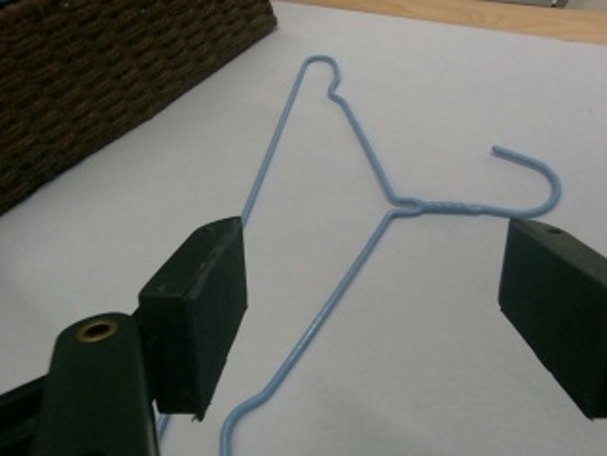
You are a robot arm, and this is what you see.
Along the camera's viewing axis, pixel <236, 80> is 41.1 centimetres out.
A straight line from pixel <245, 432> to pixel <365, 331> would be 7.4 centimetres long.
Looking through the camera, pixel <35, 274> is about 30.1 centimetres away.
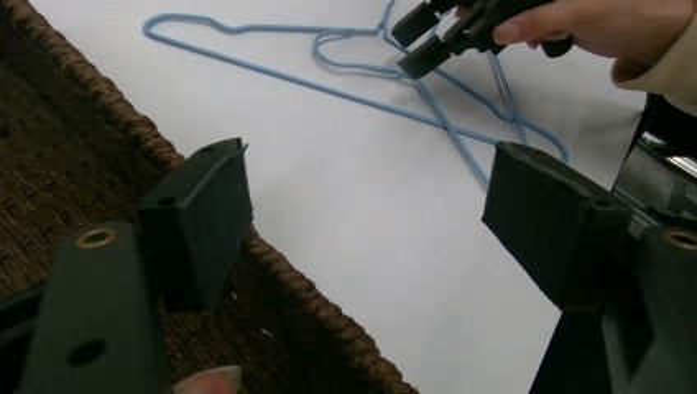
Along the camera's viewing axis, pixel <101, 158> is 23.0 centimetres out.
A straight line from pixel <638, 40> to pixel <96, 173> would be 39.8 centimetres long.
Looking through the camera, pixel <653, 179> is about 133.8 centimetres away.
